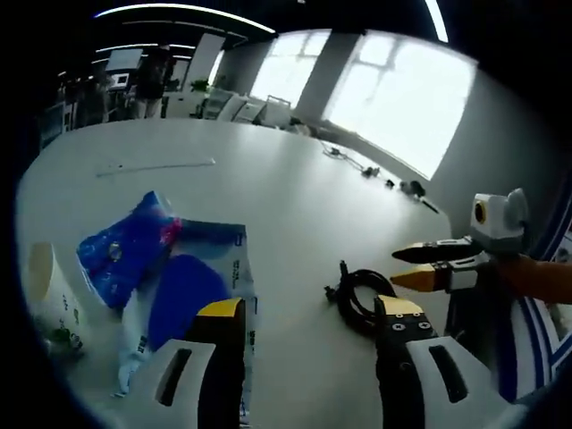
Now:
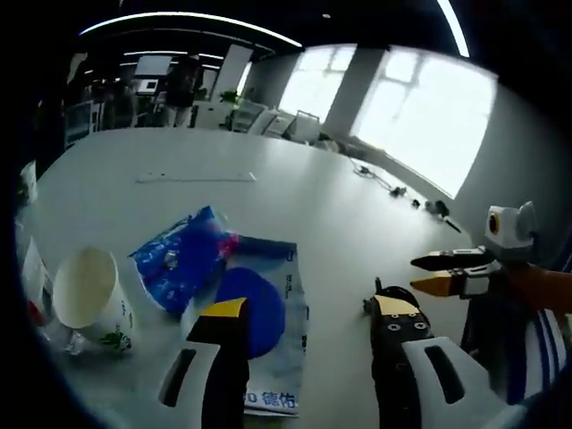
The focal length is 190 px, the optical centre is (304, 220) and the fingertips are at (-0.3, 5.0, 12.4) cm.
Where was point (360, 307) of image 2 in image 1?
[323, 295]
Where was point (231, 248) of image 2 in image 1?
[173, 234]
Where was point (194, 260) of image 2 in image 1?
[138, 250]
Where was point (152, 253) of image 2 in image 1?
[94, 245]
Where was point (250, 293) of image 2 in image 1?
[196, 283]
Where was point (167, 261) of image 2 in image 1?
[111, 253]
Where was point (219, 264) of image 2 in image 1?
[163, 252]
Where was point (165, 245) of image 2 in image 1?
[108, 236]
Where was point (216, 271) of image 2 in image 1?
[159, 260]
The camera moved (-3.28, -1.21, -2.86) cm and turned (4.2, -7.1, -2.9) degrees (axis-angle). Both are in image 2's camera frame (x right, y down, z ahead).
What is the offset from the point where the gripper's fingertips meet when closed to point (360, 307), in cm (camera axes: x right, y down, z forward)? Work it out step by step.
In image 1: (323, 295)
Lens distortion: too large to triangulate
Depth by eye ~ 23.6 cm
Right of the camera ~ 7.8 cm
Down from the camera ~ 12.1 cm
From the fingertips = (right, down, depth) - fingertips = (7.8, 12.1, 23.6) - (-0.3, 5.0, 12.4) = (8.1, 7.1, 11.2) cm
Would the fingertips close on that exact spot? no
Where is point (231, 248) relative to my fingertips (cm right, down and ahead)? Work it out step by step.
In image 1: (173, 234)
Lens distortion: too large to triangulate
Depth by eye ~ 21.5 cm
Right of the camera ~ -8.9 cm
Down from the camera ~ 3.4 cm
From the fingertips = (right, down, depth) - fingertips = (-8.9, 3.4, 21.5) - (-0.3, 5.0, 12.4) = (-8.6, -1.6, 9.1) cm
Would the fingertips close on that exact spot? no
